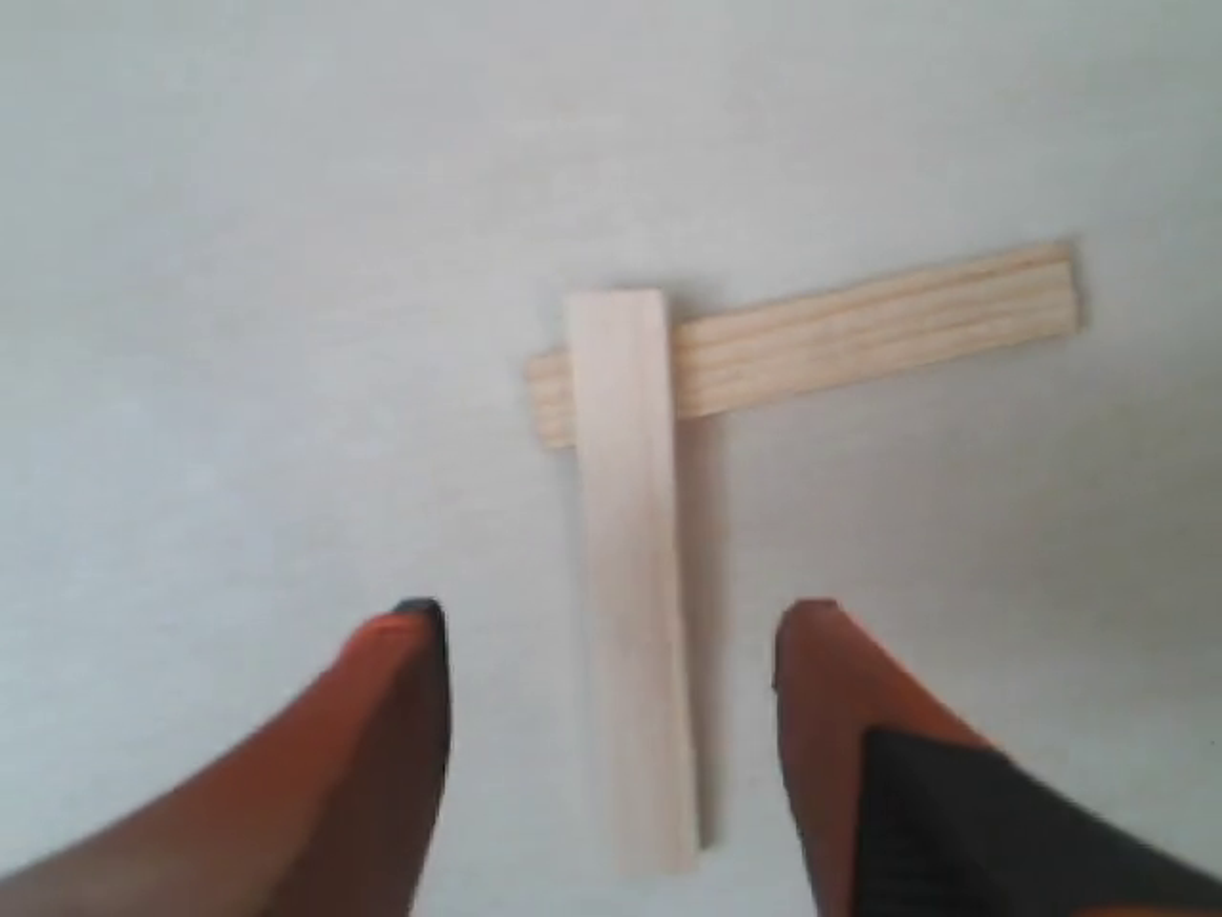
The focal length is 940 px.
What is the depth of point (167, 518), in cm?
19.0
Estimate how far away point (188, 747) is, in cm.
19.0
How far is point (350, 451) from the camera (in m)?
0.194
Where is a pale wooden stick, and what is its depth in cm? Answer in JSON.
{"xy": [617, 329], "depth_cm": 19.9}
